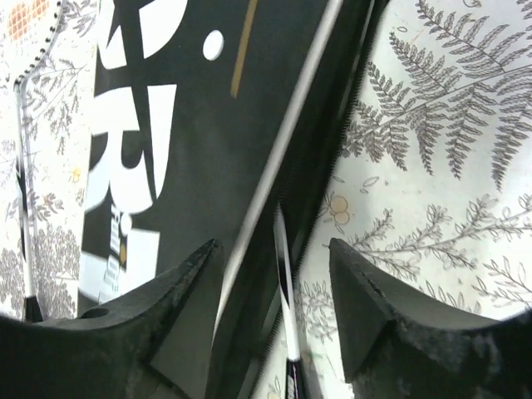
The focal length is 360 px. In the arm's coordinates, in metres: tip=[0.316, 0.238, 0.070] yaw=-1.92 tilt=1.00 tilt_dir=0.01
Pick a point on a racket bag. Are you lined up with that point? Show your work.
Racket bag: pixel (199, 157)
Going straight down, the gripper lands at: (330, 237)
Offset right in the picture: about -0.073 m
Offset up in the picture: about 0.048 m
Picture right, in the arm's axes = (cos(yaw), sin(yaw)) = (cos(-1.92), sin(-1.92)) = (-0.342, -0.940)
Picture up, in the arm's axes = (-sin(yaw), cos(yaw)) = (0.940, -0.342)
Move = offset right * picture right + offset up * picture up = -0.073 * (-0.342, -0.940) + 0.048 * (0.940, -0.342) = (0.070, 0.052) m
Goal = tip + move = (0.316, 0.238) + (0.070, 0.052) = (0.386, 0.290) m
Length of the move = sqrt(0.070^2 + 0.052^2) = 0.087 m
Lined up (within 0.02 m)? 0.087 >= 0.02, so no
